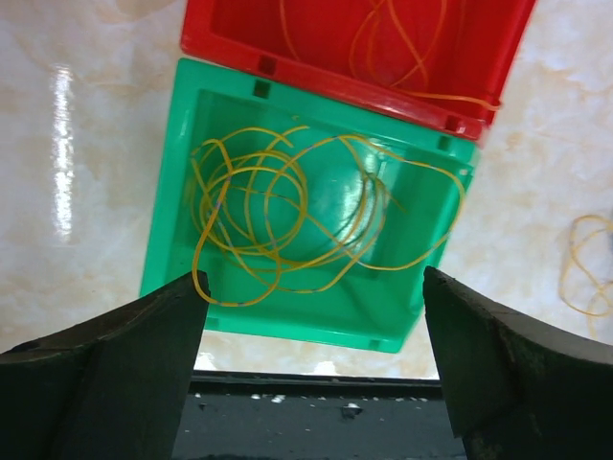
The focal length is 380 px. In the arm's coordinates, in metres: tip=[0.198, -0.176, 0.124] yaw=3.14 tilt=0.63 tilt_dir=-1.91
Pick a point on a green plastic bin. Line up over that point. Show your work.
Green plastic bin: pixel (369, 311)
Going straight down, the gripper lands at: (277, 215)
Offset right in the image ≈ 0.047 m
Offset up in the image ≈ -0.051 m
Image right, in the arm's axes = (cos(yaw), sin(yaw)) = (cos(3.14), sin(3.14)) = (-1.000, 0.002)
Image up, in the arm's axes = (-sin(yaw), cos(yaw)) = (-0.002, -1.000)
Move = offset right × image right + offset up × image up = 0.047 × (-1.000, 0.002) + (-0.051) × (-0.002, -1.000) = (-0.047, 0.051) m
New position = tip + move = (0.198, -0.176) + (-0.047, 0.051) = (0.151, -0.125) m
Length of the move = √((-0.047)² + 0.051²) = 0.069 m
Lined up already (within 0.02 m)? 0.069 ≥ 0.02, so no
